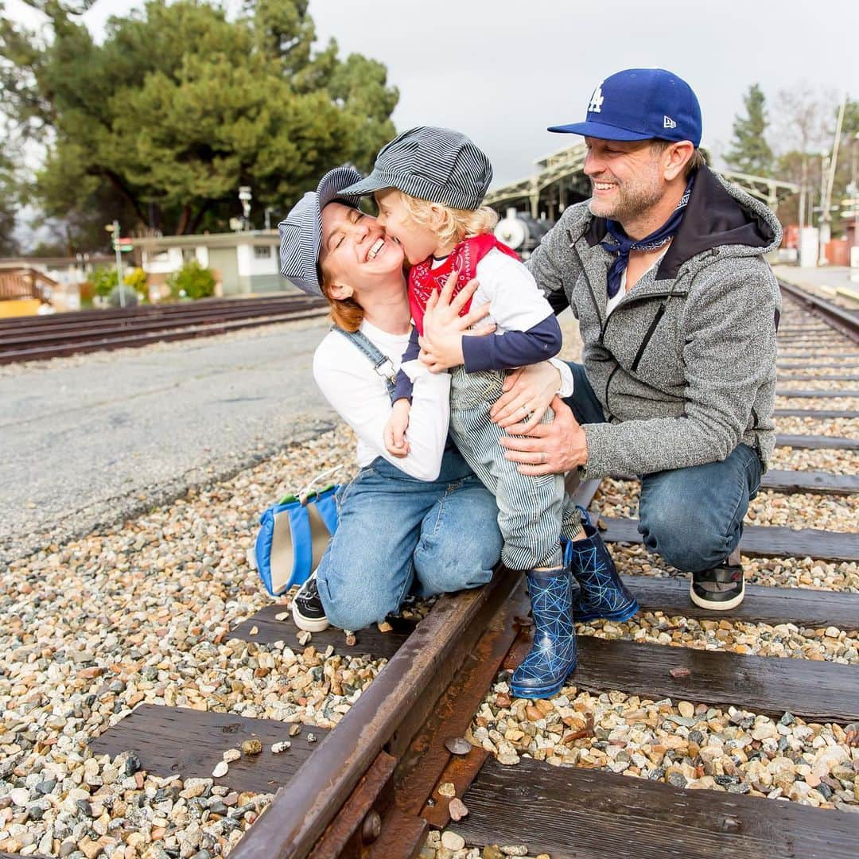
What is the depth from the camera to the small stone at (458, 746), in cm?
194.7
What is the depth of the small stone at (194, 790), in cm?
195.9
